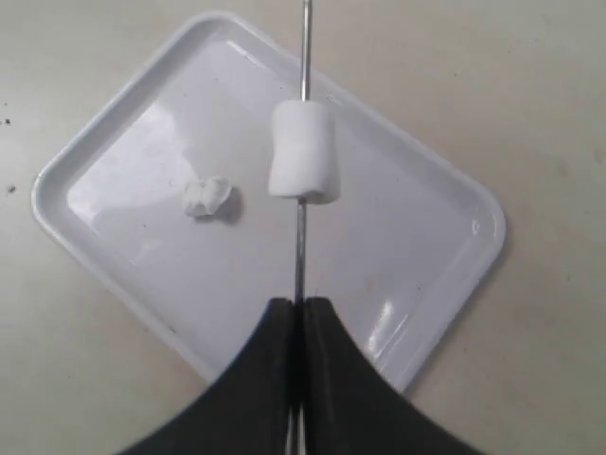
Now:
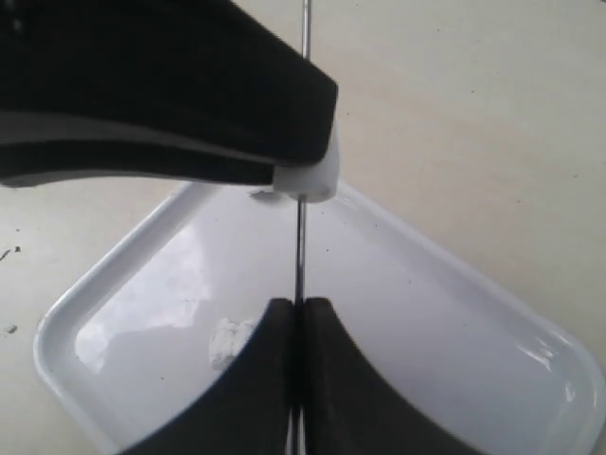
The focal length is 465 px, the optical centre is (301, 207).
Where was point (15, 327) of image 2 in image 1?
[14, 187]
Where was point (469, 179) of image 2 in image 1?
[413, 55]
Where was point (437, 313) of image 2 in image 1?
[375, 170]
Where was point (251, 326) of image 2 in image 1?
[218, 183]
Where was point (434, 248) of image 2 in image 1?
[376, 116]
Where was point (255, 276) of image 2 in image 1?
[220, 142]
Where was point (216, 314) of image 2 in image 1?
[188, 174]
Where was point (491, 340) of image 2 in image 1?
[418, 191]
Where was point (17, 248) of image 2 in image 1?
[7, 121]
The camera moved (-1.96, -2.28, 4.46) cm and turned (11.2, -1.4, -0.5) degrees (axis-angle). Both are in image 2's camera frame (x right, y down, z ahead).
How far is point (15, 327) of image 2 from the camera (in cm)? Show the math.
Same point in image 1: (14, 187)
Lens distortion: small
Corrected for the turn = (14, 187) rotated by (-11.2, 1.4, 0.5) degrees = (26, 276)
Shift in y = 276 - 327 = -51 px
Pixels from centre = 276 - 207 = 69 px
Depth = (focal length · move down - pixels from centre · move ahead) / shift = (465 · (-2.28) - 69 · 4.46) / (-51) = (-1060.2 - 307.74) / (-51) = -1367.94 / (-51) = 26.8 cm
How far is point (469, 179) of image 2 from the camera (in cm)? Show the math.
Same point in image 1: (413, 55)
Lens distortion: small
Corrected for the turn = (413, 55) rotated by (-11.2, 1.4, 0.5) degrees = (421, 151)
Shift in x = 421 - 469 = -48 px
Pixels from centre = 421 - 301 = 120 px
Depth = (focal length · move right - pixels from centre · move ahead) / shift = (465 · (-1.96) - 120 · 4.46) / (-48) = (-911.4 - 535.2) / (-48) = -1446.6 / (-48) = 30.1 cm
